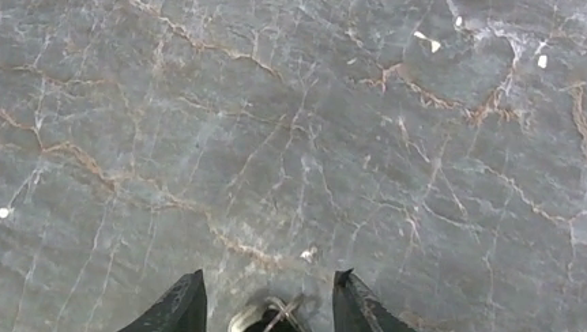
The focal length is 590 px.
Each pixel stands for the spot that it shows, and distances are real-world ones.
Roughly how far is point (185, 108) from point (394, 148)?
68 mm

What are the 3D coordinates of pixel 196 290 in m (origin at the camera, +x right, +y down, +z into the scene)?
(-0.021, 0.027, 0.124)

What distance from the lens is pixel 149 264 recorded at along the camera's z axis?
0.603 ft

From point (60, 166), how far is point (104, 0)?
60 mm

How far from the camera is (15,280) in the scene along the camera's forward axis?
0.623 ft

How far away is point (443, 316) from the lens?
0.17 meters

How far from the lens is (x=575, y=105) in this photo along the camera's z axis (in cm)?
17.4

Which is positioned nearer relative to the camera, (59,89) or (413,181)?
(413,181)

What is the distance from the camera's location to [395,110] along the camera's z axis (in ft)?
0.60

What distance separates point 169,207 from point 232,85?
44mm

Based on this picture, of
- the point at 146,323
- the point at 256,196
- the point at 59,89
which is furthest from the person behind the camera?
the point at 59,89

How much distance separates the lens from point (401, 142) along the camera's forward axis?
0.18m

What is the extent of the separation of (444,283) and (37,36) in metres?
0.16

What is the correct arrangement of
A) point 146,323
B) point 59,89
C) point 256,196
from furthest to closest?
point 59,89, point 256,196, point 146,323

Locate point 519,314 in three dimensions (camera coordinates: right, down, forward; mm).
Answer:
(63, 42, 163)

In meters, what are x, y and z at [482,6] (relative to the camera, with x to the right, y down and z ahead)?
(0.057, -0.048, 0.186)

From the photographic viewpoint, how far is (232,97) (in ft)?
0.63

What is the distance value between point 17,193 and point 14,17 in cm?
6.5

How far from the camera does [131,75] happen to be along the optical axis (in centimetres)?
20.0

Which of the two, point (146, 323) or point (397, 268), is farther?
point (397, 268)

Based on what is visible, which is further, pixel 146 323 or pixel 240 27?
pixel 240 27

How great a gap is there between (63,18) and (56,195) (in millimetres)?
64

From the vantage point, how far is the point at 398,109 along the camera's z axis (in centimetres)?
18.2
